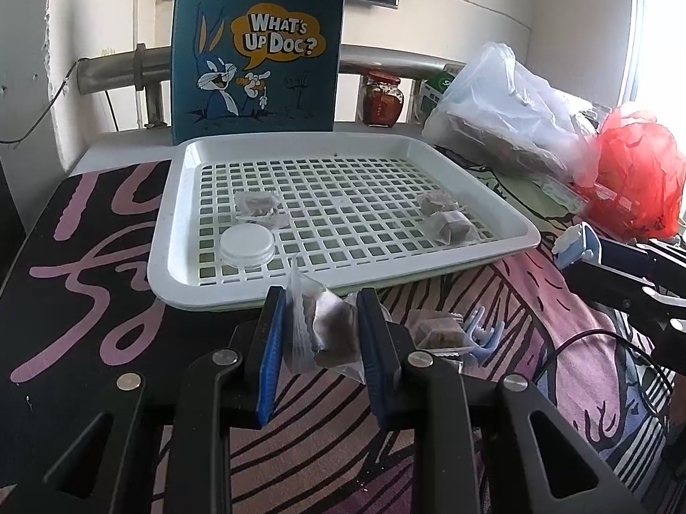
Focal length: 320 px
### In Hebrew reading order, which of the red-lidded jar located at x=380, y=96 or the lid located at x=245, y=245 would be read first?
the red-lidded jar

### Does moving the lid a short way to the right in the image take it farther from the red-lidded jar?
no

